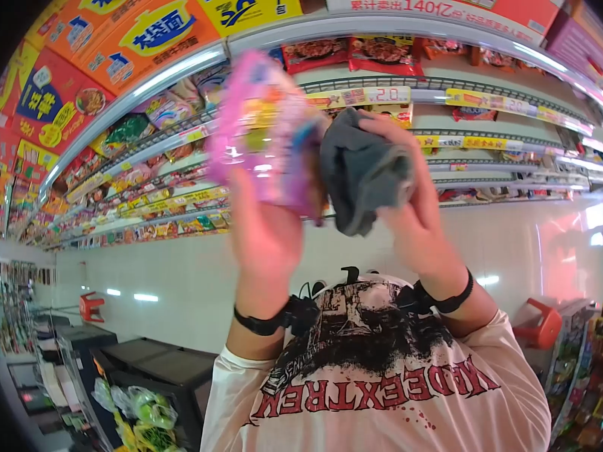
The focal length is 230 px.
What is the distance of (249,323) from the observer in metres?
0.265

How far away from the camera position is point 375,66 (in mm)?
416

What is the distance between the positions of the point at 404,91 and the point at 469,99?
0.181 m

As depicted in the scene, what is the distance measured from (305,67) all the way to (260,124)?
0.399m

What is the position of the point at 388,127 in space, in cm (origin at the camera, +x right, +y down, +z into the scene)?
(7.2, -8.4, 17.3)

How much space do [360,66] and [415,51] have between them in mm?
142

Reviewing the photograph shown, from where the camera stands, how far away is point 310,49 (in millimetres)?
424

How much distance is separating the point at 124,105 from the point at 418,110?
0.836m

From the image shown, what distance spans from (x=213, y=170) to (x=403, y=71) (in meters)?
0.482

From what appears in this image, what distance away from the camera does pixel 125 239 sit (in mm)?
1867

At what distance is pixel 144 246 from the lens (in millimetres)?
1781

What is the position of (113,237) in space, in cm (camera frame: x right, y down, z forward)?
(-193.7, 9.0, 179.2)

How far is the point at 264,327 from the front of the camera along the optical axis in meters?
0.268

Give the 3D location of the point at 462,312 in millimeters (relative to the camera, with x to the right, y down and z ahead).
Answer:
(230, 124, 255)

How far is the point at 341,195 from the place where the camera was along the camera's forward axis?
213 mm

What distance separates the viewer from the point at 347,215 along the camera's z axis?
22.5 cm

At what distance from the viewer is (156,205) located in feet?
3.497
